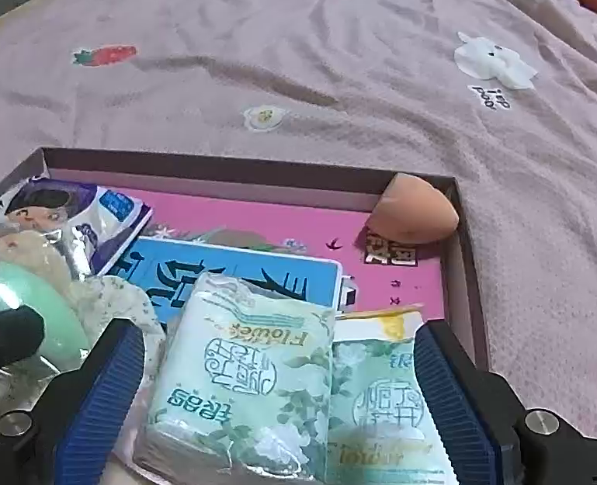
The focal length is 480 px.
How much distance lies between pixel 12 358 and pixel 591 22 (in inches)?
31.04

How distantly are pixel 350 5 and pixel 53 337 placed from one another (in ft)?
1.827

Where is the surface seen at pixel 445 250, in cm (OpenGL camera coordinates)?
(8.6, -0.5, -27.2)

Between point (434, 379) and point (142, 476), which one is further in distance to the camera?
point (142, 476)

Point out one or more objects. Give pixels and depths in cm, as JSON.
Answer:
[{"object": "bed", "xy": [369, 71], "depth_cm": 43.5}]

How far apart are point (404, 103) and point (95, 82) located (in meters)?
0.303

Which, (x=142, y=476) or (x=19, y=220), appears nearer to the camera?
(x=142, y=476)

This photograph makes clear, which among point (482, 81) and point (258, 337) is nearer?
point (258, 337)

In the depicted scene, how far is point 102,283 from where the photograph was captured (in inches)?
8.90

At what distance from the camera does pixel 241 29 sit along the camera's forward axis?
19.93 inches

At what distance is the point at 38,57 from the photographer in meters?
0.486

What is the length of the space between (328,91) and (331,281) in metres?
0.203

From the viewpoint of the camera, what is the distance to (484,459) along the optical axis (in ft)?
0.244

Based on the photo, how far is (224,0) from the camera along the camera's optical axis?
577 millimetres

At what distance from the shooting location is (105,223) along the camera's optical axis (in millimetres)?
261

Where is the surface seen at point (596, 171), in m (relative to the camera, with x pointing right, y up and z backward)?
(0.234, 0.050, -0.320)

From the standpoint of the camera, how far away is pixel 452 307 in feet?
0.780

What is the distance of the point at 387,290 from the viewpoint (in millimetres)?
257
